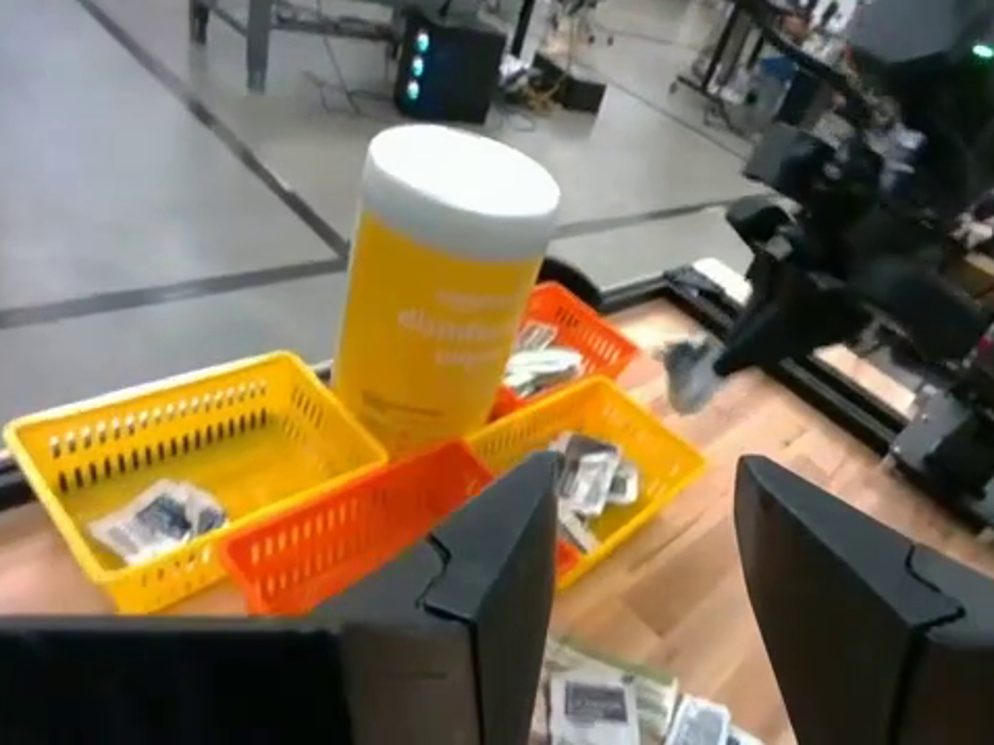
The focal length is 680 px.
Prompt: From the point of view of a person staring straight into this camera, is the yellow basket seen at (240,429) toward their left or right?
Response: right

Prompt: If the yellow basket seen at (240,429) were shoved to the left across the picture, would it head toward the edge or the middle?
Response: the edge

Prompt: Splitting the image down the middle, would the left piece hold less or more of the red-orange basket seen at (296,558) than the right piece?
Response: more

